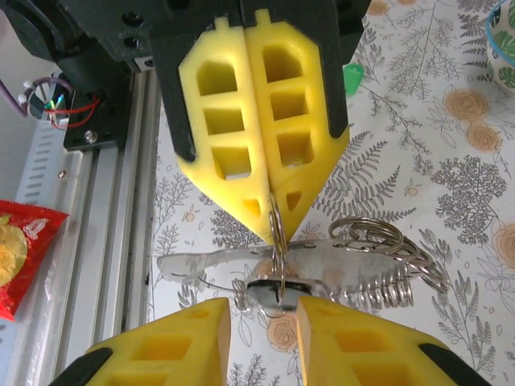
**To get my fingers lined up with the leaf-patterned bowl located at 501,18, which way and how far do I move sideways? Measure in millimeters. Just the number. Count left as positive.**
-232

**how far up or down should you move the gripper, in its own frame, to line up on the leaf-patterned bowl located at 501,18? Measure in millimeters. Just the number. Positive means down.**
-97

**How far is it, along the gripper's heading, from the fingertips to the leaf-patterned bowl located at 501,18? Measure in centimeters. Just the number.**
26.9

